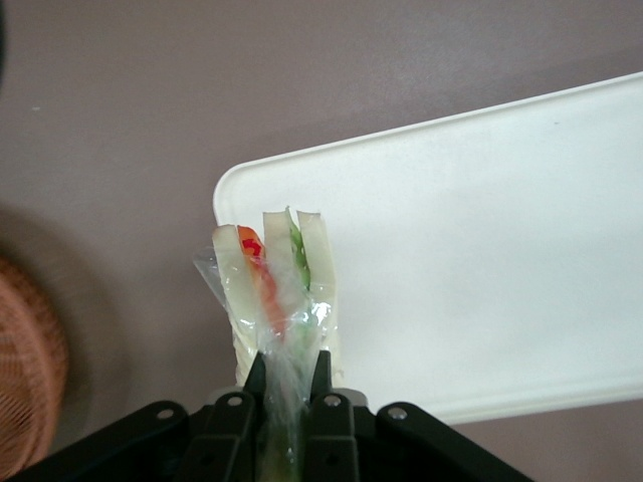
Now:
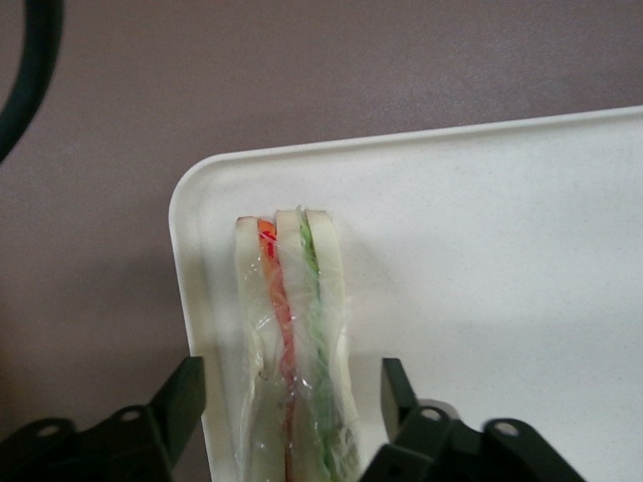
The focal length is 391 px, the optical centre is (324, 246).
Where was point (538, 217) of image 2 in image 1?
[444, 181]
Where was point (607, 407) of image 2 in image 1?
[503, 297]
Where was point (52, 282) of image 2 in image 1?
[139, 259]
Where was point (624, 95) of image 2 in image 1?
[487, 100]
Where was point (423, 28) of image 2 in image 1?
[358, 70]
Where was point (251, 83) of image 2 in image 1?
[254, 116]
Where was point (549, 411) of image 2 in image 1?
[467, 304]
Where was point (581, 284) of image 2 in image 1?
[477, 221]
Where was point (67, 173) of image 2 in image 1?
[142, 186]
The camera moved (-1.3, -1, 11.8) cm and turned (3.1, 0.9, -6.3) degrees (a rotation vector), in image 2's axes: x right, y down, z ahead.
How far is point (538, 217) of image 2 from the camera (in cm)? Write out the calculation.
Match in image 1: (444, 181)
Lens distortion: small
With the camera's turn undone = (444, 181) rotated by (-3.1, -0.9, 6.3) degrees = (442, 216)
Parallax in x = 442 - 538 = -96 px
Pixels from centre = 442 - 324 = 118 px
Depth = (focal length · move right - pixels from centre · move ahead) / parallax = (391 · (-1.3) - 118 · 11.8) / (-96) = (-508.3 - 1392.4) / (-96) = -1900.7 / (-96) = 19.8 cm
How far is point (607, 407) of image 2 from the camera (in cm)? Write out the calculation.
Match in image 1: (503, 297)
Lens distortion: small
With the camera's turn undone = (503, 297) rotated by (-3.1, -0.9, 6.3) degrees = (490, 337)
Parallax in x = 490 - 607 = -117 px
Pixels from centre = 490 - 324 = 166 px
Depth = (focal length · move right - pixels from centre · move ahead) / parallax = (391 · (-1.3) - 166 · 11.8) / (-117) = (-508.3 - 1958.8) / (-117) = -2467.1 / (-117) = 21.1 cm
